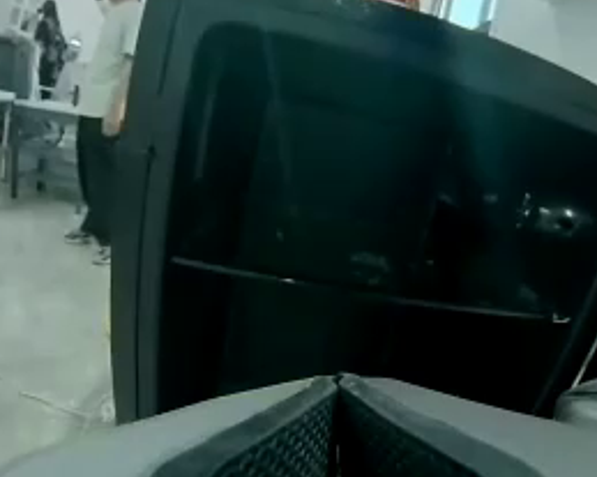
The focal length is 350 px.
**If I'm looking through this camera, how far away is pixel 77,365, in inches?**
Pixel 77,365 sits about 43.7 inches away.

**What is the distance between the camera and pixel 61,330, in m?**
Depth: 1.240 metres.

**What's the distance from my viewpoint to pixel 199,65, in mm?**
It's roughly 174 millimetres from the lens.

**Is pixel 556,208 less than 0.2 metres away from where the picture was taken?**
No.

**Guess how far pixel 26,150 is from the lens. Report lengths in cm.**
I'd estimate 235.6 centimetres.

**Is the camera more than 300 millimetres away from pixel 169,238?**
No.

